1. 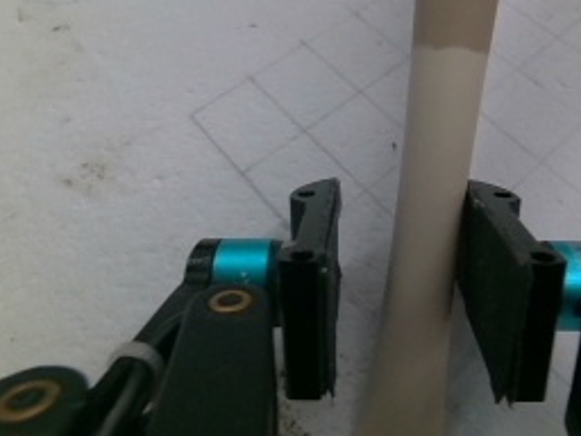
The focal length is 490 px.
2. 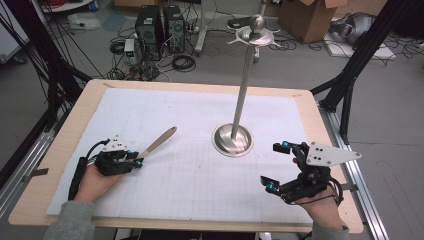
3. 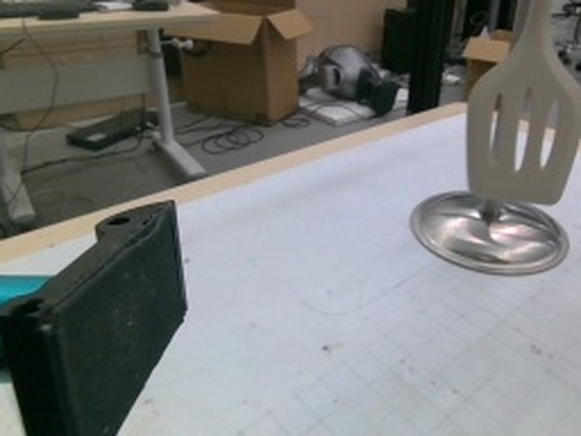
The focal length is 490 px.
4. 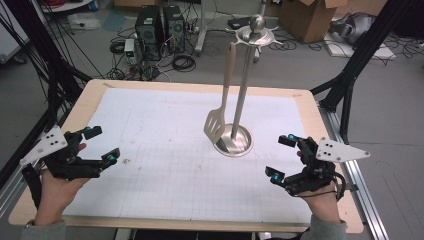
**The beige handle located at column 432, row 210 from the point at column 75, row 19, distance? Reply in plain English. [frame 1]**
Straight-line distance, the beige handle located at column 432, row 210 to the point at column 75, row 19: 127 millimetres.

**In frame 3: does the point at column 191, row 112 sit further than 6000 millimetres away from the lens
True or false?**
false

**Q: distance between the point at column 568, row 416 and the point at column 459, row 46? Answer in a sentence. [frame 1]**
The point at column 568, row 416 and the point at column 459, row 46 are 64 millimetres apart.

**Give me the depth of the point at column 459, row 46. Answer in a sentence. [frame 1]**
Looking through the camera, the point at column 459, row 46 is about 85 millimetres away.

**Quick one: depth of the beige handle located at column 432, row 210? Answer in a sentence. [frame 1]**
The range from the camera to the beige handle located at column 432, row 210 is 90 millimetres.

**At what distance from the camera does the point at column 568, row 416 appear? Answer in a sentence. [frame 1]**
The depth at the point at column 568, row 416 is 69 millimetres.

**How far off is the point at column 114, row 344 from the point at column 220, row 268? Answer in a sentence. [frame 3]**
The actual distance between the point at column 220, row 268 and the point at column 114, row 344 is close to 357 millimetres.

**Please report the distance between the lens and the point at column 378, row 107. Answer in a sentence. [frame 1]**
In camera coordinates, the point at column 378, row 107 has a depth of 131 millimetres.

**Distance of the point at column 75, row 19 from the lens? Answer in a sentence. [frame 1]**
The point at column 75, row 19 sits 156 millimetres from the camera.

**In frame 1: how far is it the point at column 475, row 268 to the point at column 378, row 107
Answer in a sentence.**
The distance separating the point at column 475, row 268 and the point at column 378, row 107 is roughly 61 millimetres.

